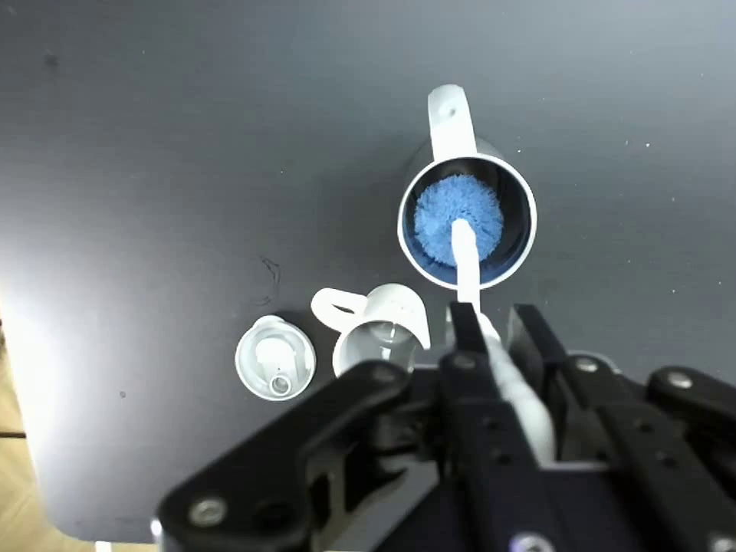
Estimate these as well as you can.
* **lens-to-flask at pixel (395, 304) distance:** 50.9 cm
* **camera-to-point (305, 486) distance:** 9.1 cm
* **point (99, 274) camera depth:** 63.1 cm
* **point (346, 190) distance from lens:** 57.2 cm
* **sensor-to-point (499, 136) distance:** 54.0 cm
* **Euclidean the flask at pixel (395, 304)–point (99, 274):** 34.2 cm
